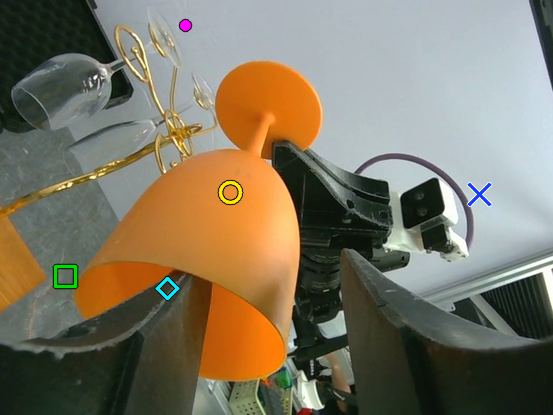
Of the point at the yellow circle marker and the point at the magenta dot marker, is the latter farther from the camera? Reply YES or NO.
YES.
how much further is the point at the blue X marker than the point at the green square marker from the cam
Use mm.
189mm.
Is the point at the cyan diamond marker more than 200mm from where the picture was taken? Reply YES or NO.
NO.
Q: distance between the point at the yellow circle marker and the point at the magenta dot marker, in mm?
717mm.
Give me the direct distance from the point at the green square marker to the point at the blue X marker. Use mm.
815mm.
